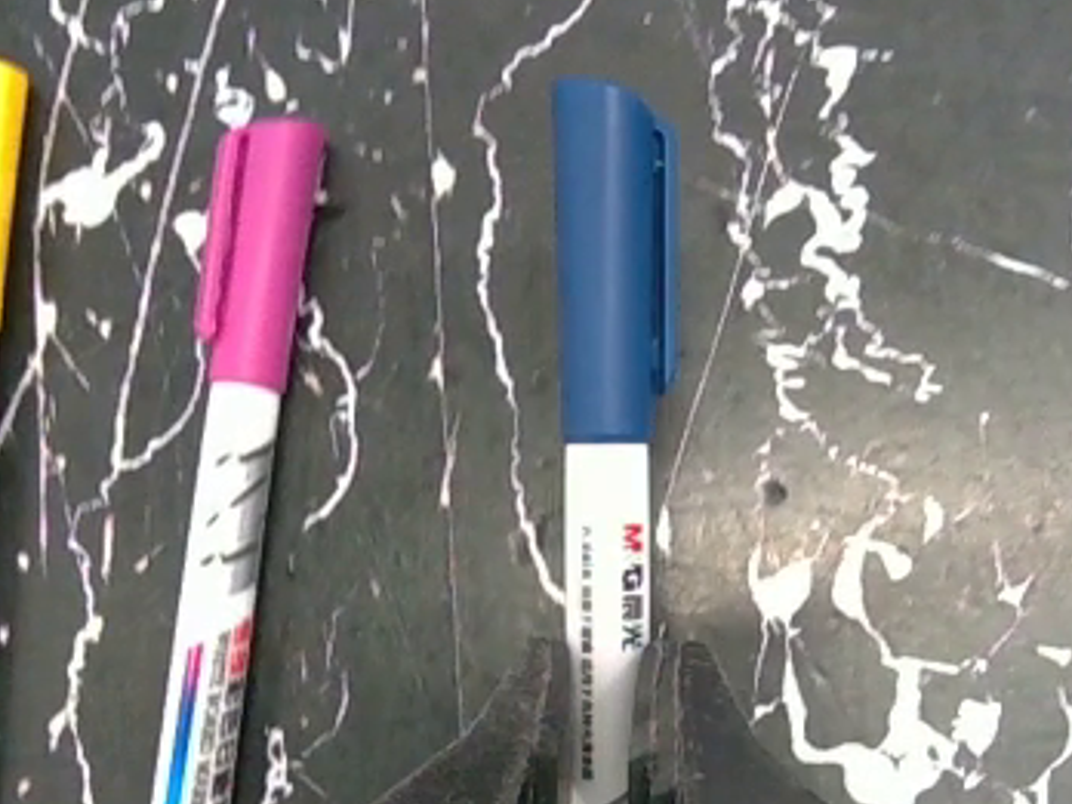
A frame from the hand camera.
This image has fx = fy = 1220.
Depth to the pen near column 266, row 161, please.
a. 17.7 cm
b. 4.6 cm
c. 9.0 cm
a.
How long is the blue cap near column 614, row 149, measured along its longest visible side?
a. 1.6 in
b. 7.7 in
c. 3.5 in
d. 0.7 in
a.
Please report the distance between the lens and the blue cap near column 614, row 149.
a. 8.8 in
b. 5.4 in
b.
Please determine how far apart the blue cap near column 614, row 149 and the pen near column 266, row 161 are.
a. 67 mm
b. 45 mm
a.
